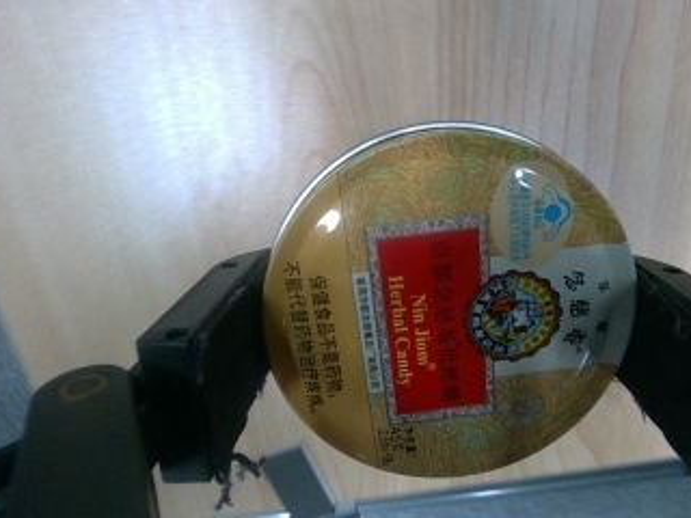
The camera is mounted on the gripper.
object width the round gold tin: 6.7 cm.
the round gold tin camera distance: 8.1 cm.
